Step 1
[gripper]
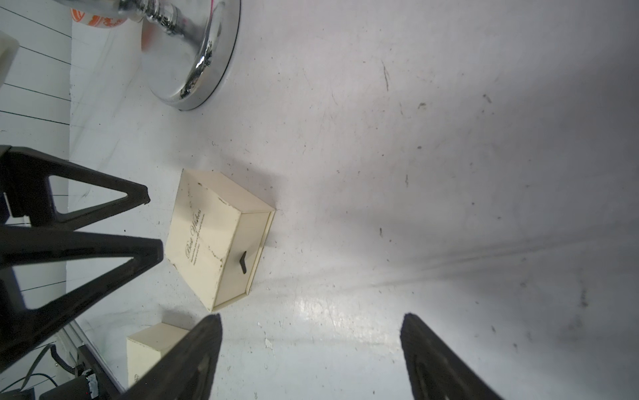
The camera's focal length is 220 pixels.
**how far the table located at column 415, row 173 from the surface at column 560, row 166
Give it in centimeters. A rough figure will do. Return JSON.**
{"answer_cm": 6}

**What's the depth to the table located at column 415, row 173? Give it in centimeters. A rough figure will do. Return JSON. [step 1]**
{"answer_cm": 13}

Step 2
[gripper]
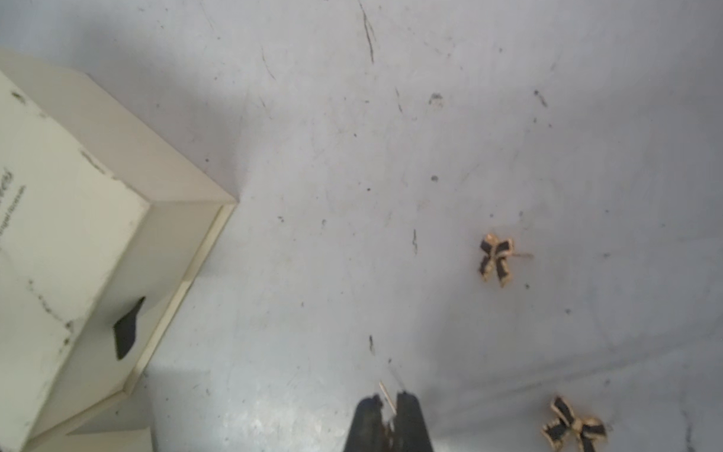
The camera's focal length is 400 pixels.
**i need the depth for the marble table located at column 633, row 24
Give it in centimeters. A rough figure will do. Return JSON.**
{"answer_cm": 10}

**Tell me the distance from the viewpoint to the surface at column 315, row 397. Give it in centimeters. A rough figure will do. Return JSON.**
{"answer_cm": 13}

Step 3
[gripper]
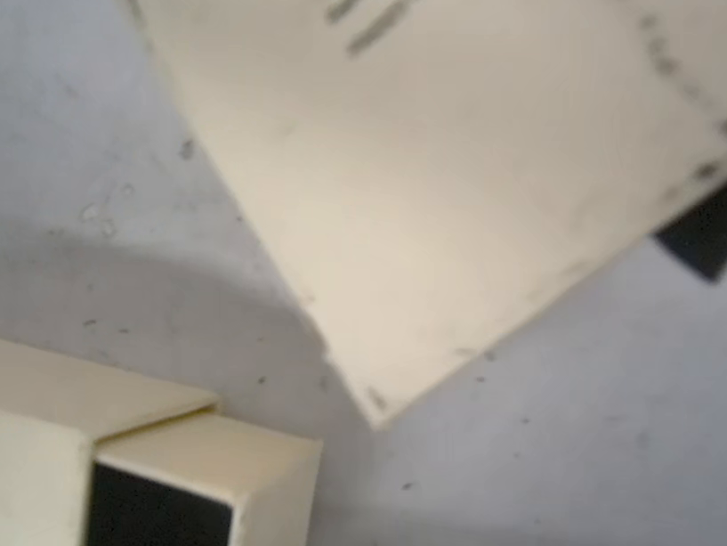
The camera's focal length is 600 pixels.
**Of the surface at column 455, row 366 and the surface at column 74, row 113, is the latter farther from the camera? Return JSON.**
{"answer": true}

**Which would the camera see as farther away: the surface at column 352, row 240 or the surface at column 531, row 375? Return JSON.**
{"answer": "surface at column 531, row 375"}

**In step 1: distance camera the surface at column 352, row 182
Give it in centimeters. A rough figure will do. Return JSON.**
{"answer_cm": 14}

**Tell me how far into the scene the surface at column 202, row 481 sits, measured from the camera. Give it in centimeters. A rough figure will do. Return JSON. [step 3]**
{"answer_cm": 8}

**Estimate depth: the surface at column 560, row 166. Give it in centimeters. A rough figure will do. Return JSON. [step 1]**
{"answer_cm": 10}

